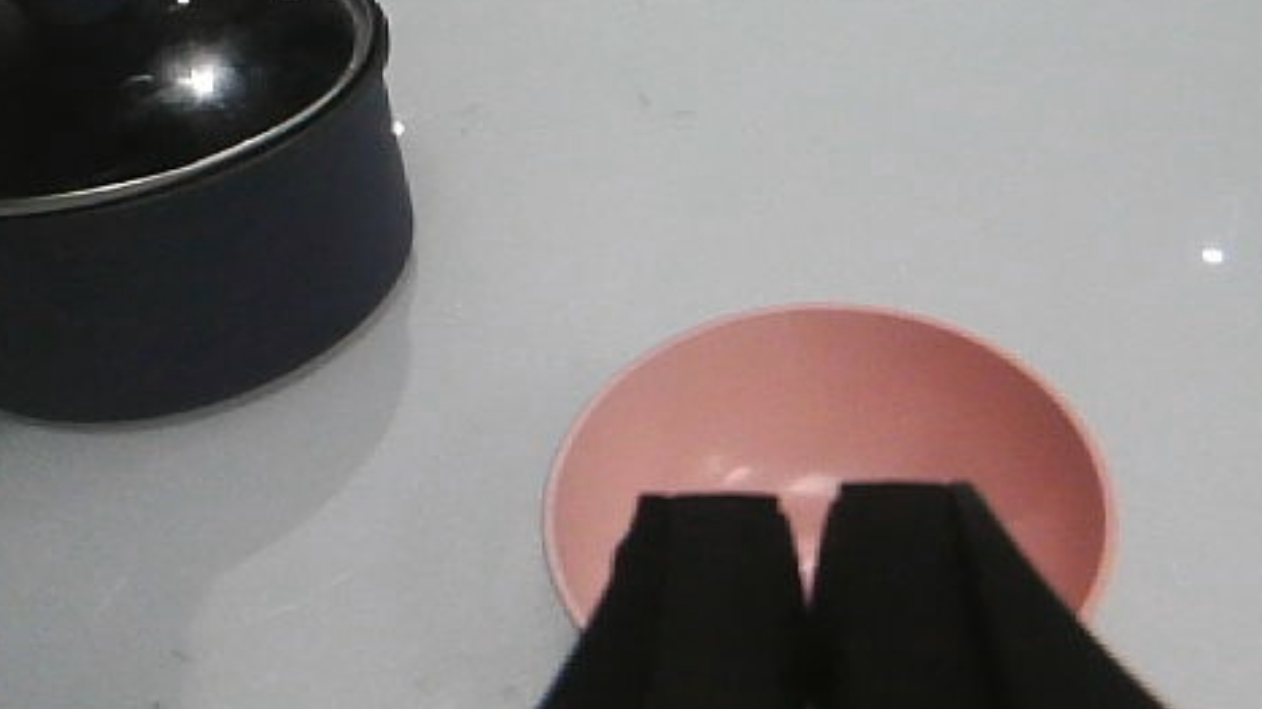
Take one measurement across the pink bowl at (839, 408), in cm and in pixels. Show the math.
Physical span: about 13.4 cm
Opposite edges: (553, 468), (1097, 456)
Span in pixels = sqrt((1097 - 553)^2 + (468 - 456)^2) = 544 px
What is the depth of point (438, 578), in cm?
37.0
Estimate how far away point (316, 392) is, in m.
0.43
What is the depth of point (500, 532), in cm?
38.3
